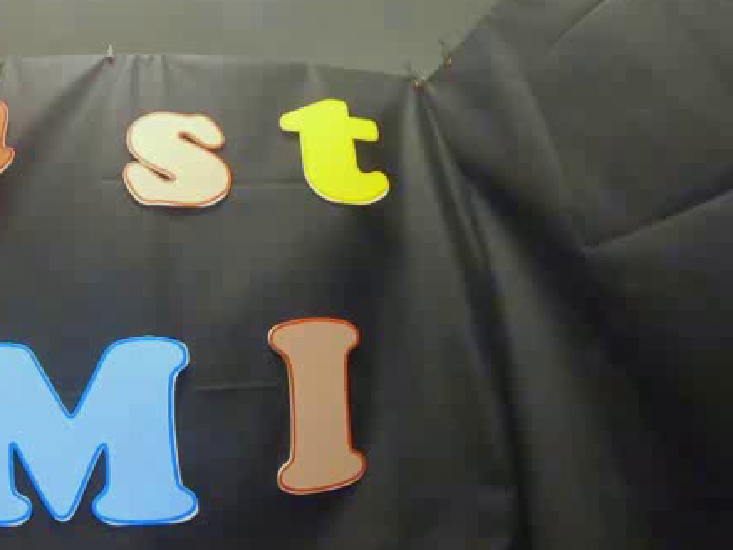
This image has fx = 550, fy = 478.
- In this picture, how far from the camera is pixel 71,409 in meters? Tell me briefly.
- 0.646 metres.
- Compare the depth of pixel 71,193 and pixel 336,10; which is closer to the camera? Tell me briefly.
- pixel 71,193
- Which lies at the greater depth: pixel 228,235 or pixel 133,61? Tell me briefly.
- Pixel 133,61, by depth.
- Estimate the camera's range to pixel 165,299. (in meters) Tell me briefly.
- Roughly 0.779 metres.
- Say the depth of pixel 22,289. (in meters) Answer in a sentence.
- Pixel 22,289 sits about 0.697 metres away.
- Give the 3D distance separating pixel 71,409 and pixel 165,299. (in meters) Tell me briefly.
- Straight line: 0.237 metres.
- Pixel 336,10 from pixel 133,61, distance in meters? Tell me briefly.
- 1.422 metres or so.
